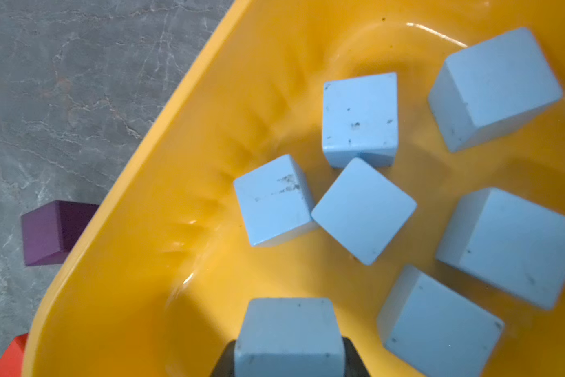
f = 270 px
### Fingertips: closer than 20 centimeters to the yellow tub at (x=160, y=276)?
yes

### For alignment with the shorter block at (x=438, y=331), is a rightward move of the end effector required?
yes

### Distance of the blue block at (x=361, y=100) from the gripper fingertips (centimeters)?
9.4 centimeters

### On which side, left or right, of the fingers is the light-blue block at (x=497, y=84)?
right

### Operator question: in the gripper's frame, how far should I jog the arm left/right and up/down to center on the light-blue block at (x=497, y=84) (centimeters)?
right 7.6 centimeters, then up 7.7 centimeters

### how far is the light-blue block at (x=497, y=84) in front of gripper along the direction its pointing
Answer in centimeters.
4.5 centimeters

